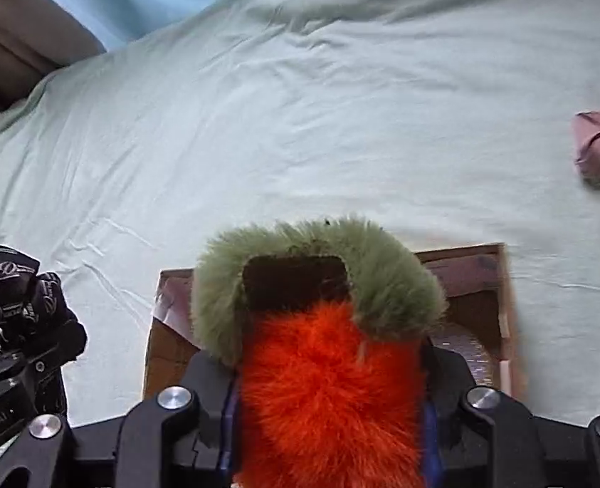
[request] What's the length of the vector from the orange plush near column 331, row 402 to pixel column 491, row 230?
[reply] Roughly 35.4 cm
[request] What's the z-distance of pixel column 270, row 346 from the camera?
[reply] Roughly 8.9 cm
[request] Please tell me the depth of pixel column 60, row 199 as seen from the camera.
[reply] Roughly 73.6 cm
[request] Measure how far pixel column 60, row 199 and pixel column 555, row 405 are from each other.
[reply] Roughly 82.1 cm
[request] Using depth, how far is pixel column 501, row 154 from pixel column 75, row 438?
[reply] Roughly 43.9 cm
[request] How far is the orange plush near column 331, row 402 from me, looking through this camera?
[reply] Roughly 8.1 cm
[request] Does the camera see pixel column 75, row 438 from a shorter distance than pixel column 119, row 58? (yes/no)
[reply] Yes
